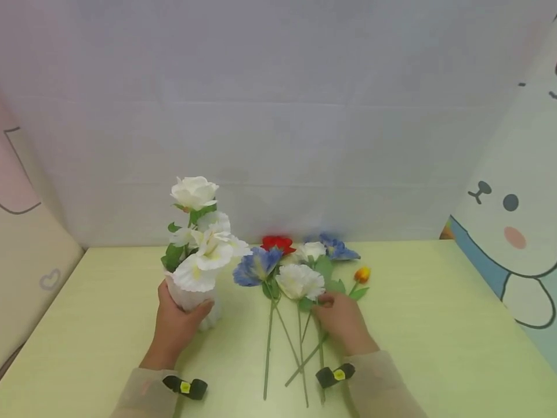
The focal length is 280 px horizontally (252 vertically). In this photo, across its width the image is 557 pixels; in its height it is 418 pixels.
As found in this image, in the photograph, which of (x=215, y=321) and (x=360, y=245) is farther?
(x=360, y=245)

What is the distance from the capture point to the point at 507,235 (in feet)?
1.881

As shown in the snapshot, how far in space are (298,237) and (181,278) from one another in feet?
1.205

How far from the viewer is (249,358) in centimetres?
51.9

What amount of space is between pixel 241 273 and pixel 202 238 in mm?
283

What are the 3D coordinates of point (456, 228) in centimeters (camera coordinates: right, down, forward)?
(46.7, 5.6, 73.8)

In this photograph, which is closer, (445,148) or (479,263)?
(445,148)

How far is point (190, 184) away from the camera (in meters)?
0.404

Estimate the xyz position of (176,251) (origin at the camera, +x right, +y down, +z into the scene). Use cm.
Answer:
(-16.6, 7.7, 44.8)

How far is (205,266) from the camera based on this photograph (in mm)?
387

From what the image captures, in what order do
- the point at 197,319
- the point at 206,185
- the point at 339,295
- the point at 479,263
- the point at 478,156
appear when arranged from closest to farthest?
1. the point at 206,185
2. the point at 197,319
3. the point at 339,295
4. the point at 478,156
5. the point at 479,263

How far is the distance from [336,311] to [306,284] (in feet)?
0.356

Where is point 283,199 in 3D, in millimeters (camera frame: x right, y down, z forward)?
(10, -24, 636)

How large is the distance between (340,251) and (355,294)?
0.112m

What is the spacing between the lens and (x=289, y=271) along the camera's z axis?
0.606 metres

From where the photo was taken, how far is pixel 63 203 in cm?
64.6

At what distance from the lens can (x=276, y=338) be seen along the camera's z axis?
54.8cm

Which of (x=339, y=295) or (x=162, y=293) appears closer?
(x=162, y=293)

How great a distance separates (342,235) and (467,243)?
315 millimetres

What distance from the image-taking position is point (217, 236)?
15.91 inches

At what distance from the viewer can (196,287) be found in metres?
0.401

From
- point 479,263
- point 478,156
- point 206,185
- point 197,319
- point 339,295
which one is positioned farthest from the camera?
point 479,263

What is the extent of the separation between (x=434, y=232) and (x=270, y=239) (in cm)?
44.4
